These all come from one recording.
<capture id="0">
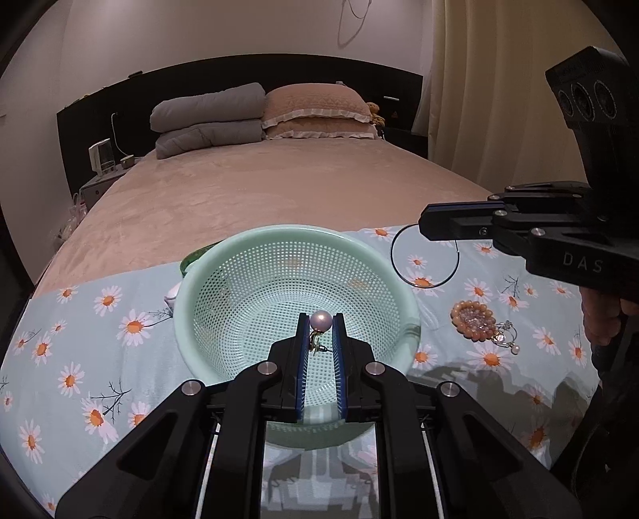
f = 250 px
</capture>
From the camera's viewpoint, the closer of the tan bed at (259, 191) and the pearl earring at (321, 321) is the pearl earring.
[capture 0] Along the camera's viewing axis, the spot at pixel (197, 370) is 14 cm out.
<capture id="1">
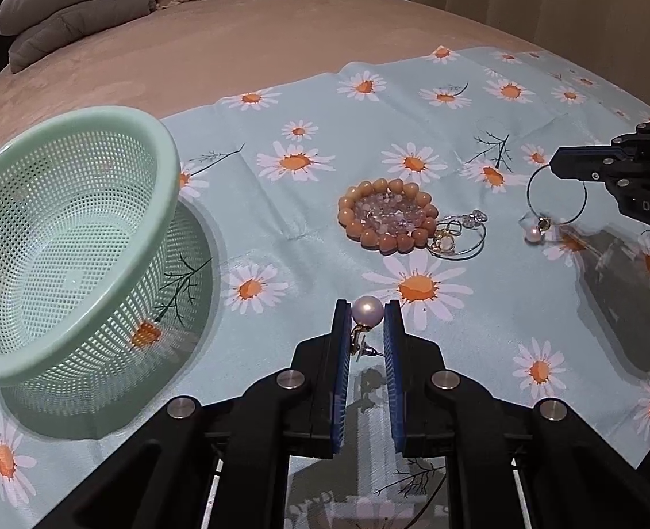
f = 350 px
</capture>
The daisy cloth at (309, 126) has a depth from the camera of 33 cm.
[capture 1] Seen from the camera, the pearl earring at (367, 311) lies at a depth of 13 cm.
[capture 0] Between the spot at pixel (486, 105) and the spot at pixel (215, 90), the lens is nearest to the spot at pixel (486, 105).
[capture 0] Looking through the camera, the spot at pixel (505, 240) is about 9 cm away.
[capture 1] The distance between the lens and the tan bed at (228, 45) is 51 cm.
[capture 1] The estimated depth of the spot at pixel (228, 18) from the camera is 67 cm.
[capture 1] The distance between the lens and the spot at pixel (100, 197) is 25 cm.
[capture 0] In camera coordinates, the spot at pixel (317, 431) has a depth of 17 cm.
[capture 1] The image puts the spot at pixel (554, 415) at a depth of 6 cm.
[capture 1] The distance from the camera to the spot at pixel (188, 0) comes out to 98 cm.
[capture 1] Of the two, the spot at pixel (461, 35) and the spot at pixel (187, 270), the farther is the spot at pixel (461, 35).
